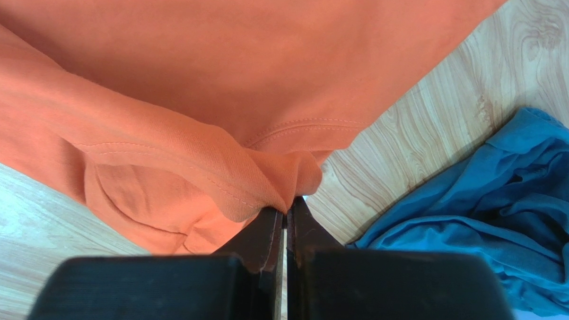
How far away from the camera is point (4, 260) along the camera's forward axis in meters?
0.24

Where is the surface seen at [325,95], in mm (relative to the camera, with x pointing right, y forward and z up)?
(26, 198, 42)

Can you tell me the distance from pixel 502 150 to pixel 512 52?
79 mm

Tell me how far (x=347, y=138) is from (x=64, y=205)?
21.0cm

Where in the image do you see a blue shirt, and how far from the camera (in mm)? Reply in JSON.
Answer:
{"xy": [496, 206], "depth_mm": 275}

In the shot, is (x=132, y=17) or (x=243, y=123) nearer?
(x=132, y=17)

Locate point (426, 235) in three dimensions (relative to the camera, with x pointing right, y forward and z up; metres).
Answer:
(0.129, 0.275, -0.068)

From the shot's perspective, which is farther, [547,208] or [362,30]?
[547,208]

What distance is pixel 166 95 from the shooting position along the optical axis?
18.7 centimetres

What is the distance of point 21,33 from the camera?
0.16m

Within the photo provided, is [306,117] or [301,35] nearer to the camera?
[301,35]

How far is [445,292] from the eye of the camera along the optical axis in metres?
0.03

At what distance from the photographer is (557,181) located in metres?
0.25

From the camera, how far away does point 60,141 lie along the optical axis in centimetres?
18.1

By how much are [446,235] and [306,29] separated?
21.0 centimetres

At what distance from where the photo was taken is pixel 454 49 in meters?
0.20

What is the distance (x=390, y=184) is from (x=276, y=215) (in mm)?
201

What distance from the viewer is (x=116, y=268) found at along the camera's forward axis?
0.109 feet
